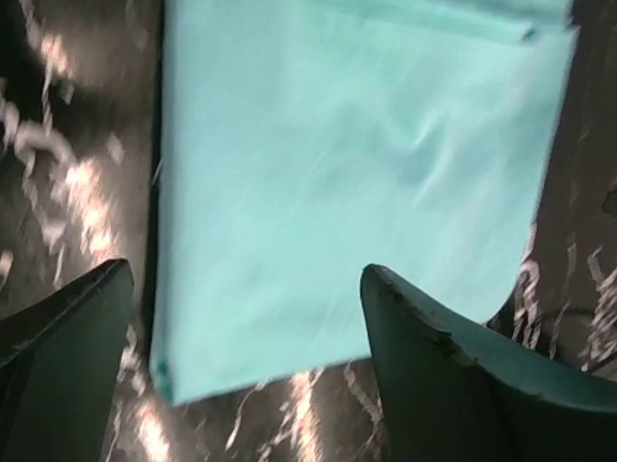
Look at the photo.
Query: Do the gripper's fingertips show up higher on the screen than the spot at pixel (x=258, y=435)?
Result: Yes.
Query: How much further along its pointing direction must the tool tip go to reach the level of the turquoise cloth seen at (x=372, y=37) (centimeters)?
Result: 13.1cm.
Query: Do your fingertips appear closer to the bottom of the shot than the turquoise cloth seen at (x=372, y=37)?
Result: Yes.
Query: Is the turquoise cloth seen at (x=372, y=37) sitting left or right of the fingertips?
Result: Right.
